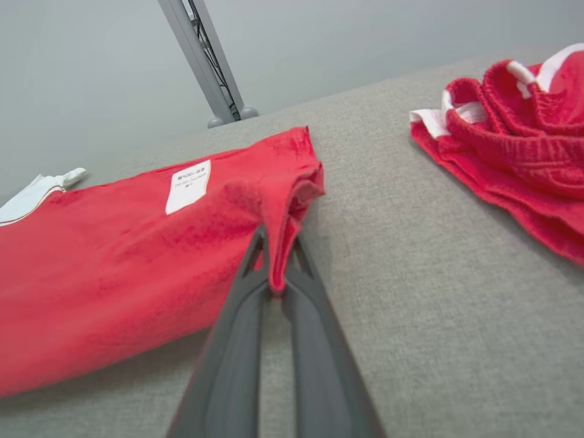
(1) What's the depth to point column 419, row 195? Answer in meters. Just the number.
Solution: 0.196
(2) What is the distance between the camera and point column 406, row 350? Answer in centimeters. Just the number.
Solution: 13.9
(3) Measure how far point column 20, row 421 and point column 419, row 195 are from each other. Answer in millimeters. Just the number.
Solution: 274
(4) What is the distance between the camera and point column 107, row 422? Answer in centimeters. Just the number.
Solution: 14.8
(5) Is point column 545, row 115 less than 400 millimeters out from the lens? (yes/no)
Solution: Yes
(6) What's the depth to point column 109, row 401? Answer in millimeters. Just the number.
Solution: 155
